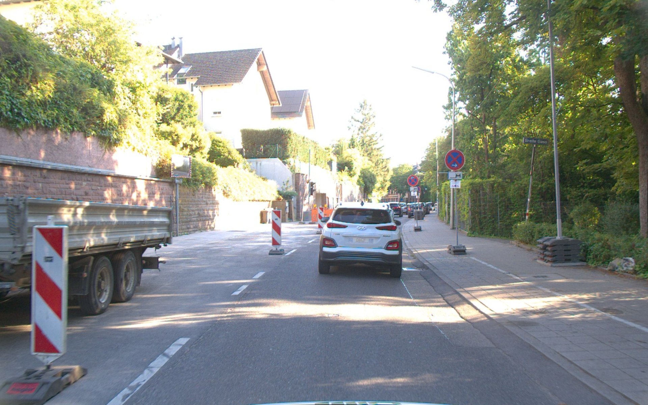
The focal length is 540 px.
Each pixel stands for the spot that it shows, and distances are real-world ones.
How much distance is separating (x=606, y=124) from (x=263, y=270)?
28.8 feet

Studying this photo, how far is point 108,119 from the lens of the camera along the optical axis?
1918cm

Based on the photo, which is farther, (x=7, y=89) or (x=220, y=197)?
(x=220, y=197)

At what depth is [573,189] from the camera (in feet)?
80.8

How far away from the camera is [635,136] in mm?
13605

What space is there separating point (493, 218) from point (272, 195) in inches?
761

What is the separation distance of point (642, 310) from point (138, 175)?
1912 centimetres

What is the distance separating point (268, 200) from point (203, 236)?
1646 centimetres

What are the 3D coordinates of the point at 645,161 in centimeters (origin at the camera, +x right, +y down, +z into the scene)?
(763, -87, 1314)

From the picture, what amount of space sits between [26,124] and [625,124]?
614 inches

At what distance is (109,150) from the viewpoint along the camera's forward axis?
19456mm

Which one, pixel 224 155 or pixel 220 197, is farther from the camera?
pixel 224 155

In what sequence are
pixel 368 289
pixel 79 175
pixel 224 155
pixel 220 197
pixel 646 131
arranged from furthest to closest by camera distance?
1. pixel 224 155
2. pixel 220 197
3. pixel 79 175
4. pixel 646 131
5. pixel 368 289

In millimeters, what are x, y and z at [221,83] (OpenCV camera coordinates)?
(-9512, -9733, 48144)

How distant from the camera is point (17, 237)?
17.0 feet

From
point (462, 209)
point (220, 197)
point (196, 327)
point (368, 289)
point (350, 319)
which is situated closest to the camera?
point (196, 327)

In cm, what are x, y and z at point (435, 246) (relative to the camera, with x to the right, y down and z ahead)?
(361, 153, 1846)

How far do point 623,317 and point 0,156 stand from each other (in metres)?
13.9

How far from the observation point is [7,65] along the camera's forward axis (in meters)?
13.7

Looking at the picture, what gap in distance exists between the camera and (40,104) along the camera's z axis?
15.4 meters

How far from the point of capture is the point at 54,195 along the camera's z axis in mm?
14998

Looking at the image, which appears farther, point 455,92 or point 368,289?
point 455,92

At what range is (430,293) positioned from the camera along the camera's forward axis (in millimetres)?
9740
